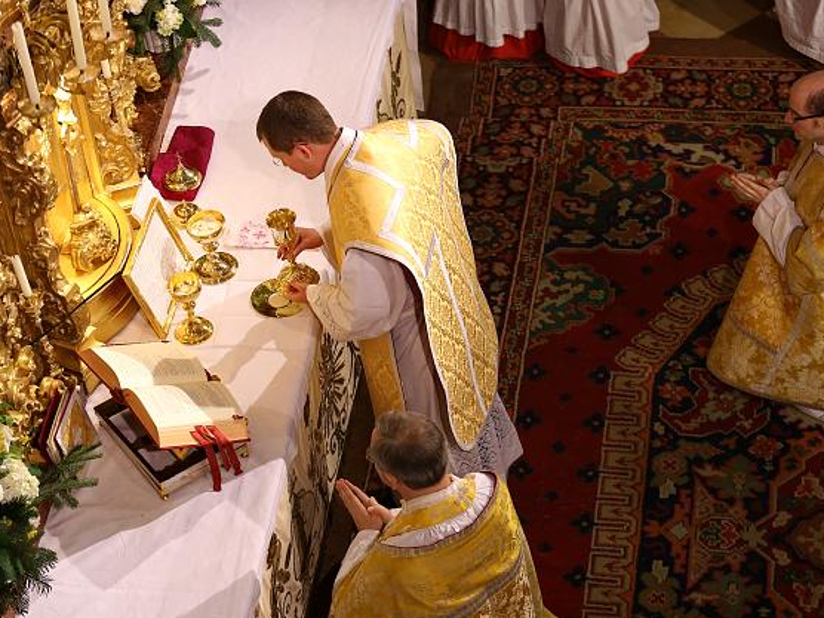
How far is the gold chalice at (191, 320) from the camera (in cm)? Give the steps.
Endpoints: (186, 270), (195, 345)
Actual size ≈ 23.9 cm
Size in pixels = sqrt((195 - 186)^2 + (345 - 270)^2) = 76 px
Focal length ≈ 1440 px
Depth = focal length * actual size / size in pixels = 1440 * 23.9 / 76 = 452.8 cm
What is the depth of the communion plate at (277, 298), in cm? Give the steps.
Endpoints: (251, 305), (300, 305)
Actual size ≈ 15.8 cm
Size in pixels = 300 - 251 = 49 px
Depth = focal length * actual size / size in pixels = 1440 * 15.8 / 49 = 464.3 cm
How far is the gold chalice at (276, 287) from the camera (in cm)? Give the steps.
Endpoints: (289, 208), (268, 317)
Actual size ≈ 35.6 cm
Size in pixels = sqrt((289 - 268)^2 + (317 - 208)^2) = 111 px
Depth = focal length * actual size / size in pixels = 1440 * 35.6 / 111 = 461.8 cm
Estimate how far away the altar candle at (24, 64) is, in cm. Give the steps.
Endpoints: (14, 22), (36, 107)
Actual size ≈ 23.1 cm
Size in pixels = sqrt((36 - 14)^2 + (107 - 22)^2) = 88 px
Depth = focal length * actual size / size in pixels = 1440 * 23.1 / 88 = 378.0 cm
